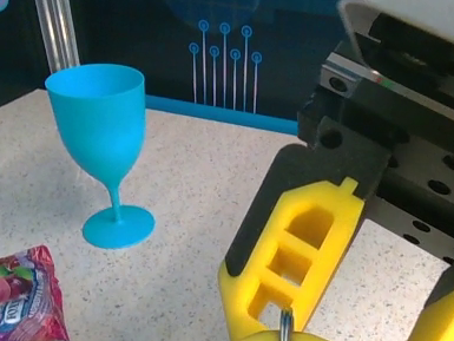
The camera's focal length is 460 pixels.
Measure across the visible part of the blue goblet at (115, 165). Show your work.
Actual span ≈ 18.3 cm
Opposite edges: (90, 65), (135, 243)
Span in pixels = √((135 - 90)² + (243 - 65)²) = 184 px
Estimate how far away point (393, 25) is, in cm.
7.3
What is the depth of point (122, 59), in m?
0.81
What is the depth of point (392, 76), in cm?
11.0
